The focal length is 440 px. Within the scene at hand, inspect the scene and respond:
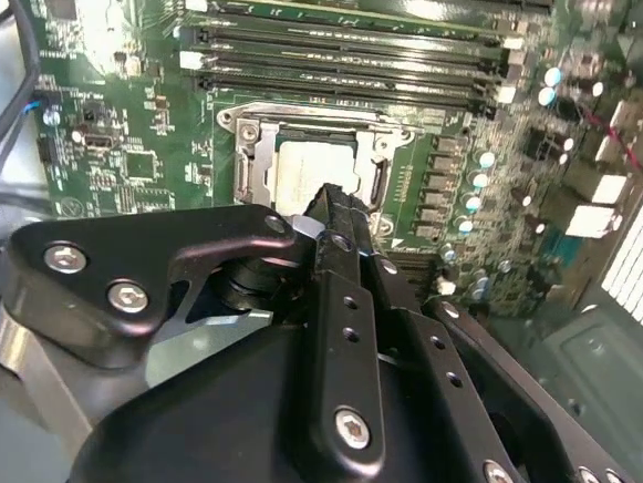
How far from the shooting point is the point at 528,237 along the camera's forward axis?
27.2 cm

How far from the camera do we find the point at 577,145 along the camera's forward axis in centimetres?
24.2

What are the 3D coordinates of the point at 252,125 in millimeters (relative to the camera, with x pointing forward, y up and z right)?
(219, 58, -35)

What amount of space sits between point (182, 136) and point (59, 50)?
6.7 centimetres

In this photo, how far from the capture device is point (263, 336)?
8.2 cm

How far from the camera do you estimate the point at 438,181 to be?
241mm

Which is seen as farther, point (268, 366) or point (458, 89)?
point (458, 89)

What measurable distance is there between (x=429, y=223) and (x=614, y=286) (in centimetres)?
10.2

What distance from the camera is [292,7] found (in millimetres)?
191

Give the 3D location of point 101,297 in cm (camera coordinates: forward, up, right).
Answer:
(6.6, -0.9, -3.4)

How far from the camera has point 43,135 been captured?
0.717 feet

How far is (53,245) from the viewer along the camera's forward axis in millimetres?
69

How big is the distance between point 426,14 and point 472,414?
0.186 metres

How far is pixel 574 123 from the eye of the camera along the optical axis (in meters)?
0.235

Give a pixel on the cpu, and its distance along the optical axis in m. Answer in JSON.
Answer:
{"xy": [309, 173], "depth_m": 0.232}

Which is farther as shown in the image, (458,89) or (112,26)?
(458,89)

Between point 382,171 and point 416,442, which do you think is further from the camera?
point 382,171

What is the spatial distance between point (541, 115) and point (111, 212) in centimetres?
24.1
